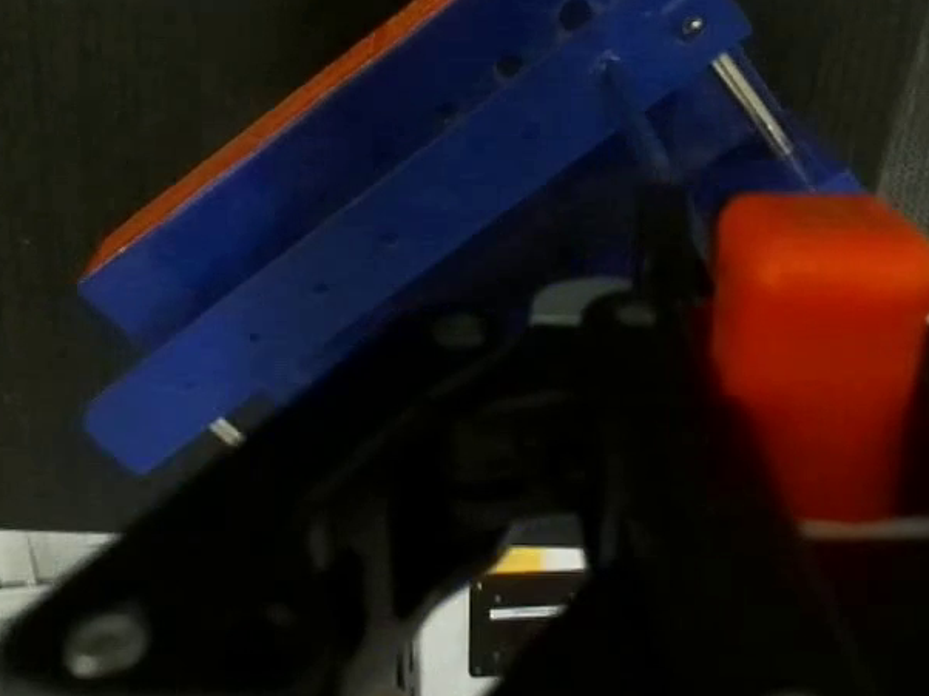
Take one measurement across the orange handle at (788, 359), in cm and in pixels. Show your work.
Real size ≈ 2.1 cm
Opposite edges: (710, 356), (922, 366)
Apparent size = √((922 − 710)² + (366 − 356)²) = 212 px
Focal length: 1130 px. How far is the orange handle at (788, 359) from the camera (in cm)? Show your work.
Distance from the camera = focal length × real size ÷ apparent size = 1130 × 2.1 ÷ 212 = 11.2 cm
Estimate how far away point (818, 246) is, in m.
0.113
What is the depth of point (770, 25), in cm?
30.2
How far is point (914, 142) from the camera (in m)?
1.282
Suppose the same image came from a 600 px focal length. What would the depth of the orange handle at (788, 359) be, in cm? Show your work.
Distance from the camera = focal length × real size ÷ apparent size = 600 × 2.1 ÷ 212 = 5.9 cm
